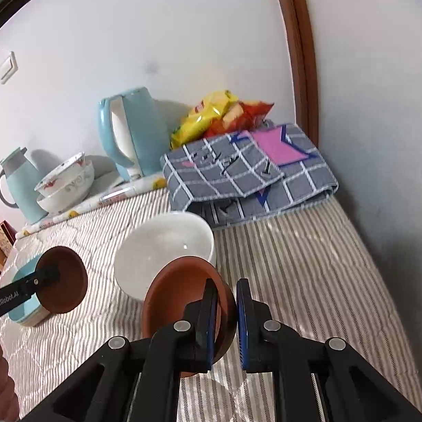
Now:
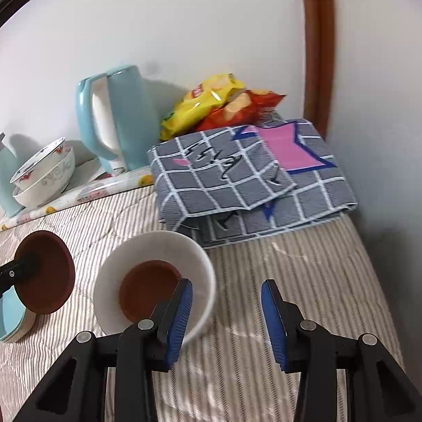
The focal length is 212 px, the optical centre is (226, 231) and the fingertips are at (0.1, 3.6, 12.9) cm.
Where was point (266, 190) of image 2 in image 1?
[258, 181]
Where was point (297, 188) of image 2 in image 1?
[286, 177]
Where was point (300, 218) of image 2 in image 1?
[290, 201]
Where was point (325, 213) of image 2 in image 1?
[311, 195]
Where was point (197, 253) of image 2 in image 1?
[200, 226]
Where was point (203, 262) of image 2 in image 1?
[207, 236]
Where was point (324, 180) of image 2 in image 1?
[308, 168]
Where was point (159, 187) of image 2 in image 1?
[170, 184]
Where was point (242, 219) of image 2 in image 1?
[239, 205]
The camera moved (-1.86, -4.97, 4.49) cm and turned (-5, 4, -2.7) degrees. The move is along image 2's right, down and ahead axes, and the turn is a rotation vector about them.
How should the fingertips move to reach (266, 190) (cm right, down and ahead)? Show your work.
Same point in image 1: (258, 181)
Lens distortion: small
With the camera's turn undone = (258, 181) rotated by (5, -4, 2.7) degrees = (246, 163)
Shift in y = 163 − 190 = -27 px
Pixels from centre = 163 − 231 = -68 px
Depth = (focal length × move down − pixels from centre × move ahead) / shift = (212 × (-4.97) − (-68) × 4.49) / (-27) = (-1053.64 − (-305.32)) / (-27) = -748.32 / (-27) = 27.7 cm
Right of the camera = (x − centre x) × depth / focal length = (266 − 226) × 27.7 / 212 = 5.2 cm
Down from the camera = (y − centre y) × depth / focal length = (190 − 231) × 27.7 / 212 = -5.4 cm
Offset = (right, down, depth) − fingertips = (5.2, -5.4, 27.7) − (0.1, 3.6, 12.9) = (5.1, -9.0, 14.8) cm
Between the fingers? no
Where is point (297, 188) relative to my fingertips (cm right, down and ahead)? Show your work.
Same point in image 1: (286, 177)
Lens distortion: small
With the camera's turn undone = (286, 177) rotated by (5, -4, 2.7) degrees = (275, 161)
Shift in y = 161 − 188 = -27 px
Pixels from centre = 161 − 231 = -70 px
Depth = (focal length × move down − pixels from centre × move ahead) / shift = (212 × (-4.97) − (-70) × 4.49) / (-27) = (-1053.64 − (-314.3)) / (-27) = -739.34 / (-27) = 27.4 cm
Right of the camera ≈ 9.7 cm
Down from the camera ≈ -5.8 cm
Offset = (right, down, depth) − fingertips = (9.7, -5.8, 27.4) − (0.1, 3.6, 12.9) = (9.6, -9.4, 14.5) cm
Between the fingers? no
